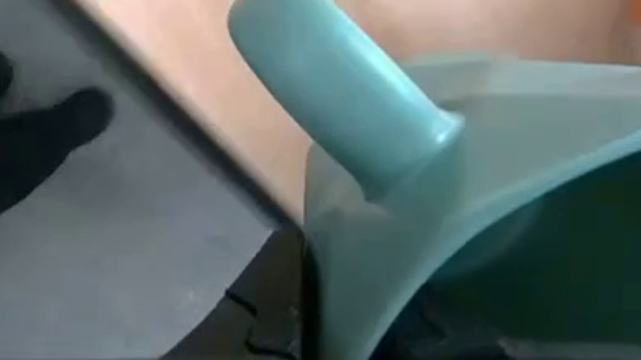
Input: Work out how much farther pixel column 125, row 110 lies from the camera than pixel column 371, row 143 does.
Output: 67.9 cm.
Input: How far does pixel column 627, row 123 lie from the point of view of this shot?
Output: 6.6 cm.
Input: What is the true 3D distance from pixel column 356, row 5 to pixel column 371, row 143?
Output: 11.7 cm.
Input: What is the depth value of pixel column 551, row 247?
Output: 12.1 cm.
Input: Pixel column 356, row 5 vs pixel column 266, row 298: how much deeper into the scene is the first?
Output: 10.4 cm.
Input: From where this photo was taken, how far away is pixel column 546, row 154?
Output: 6.7 cm.
